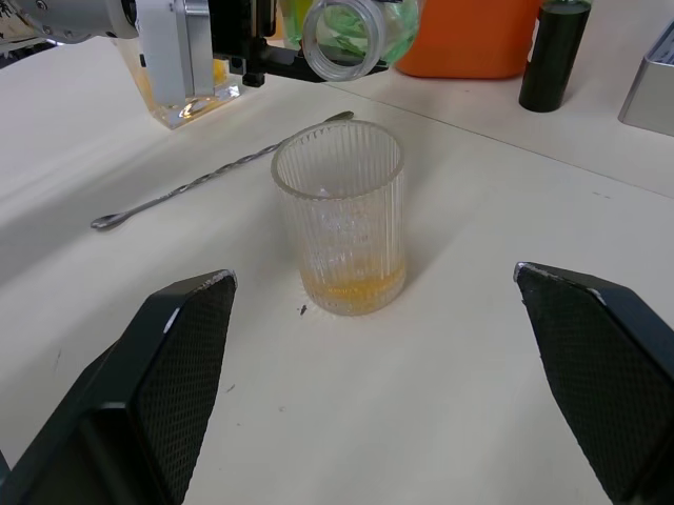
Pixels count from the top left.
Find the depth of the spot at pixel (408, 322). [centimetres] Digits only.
23.7

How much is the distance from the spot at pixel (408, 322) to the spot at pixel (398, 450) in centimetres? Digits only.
7.1

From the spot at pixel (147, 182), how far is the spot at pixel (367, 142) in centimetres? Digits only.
22.6

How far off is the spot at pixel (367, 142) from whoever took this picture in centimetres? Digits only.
22.3

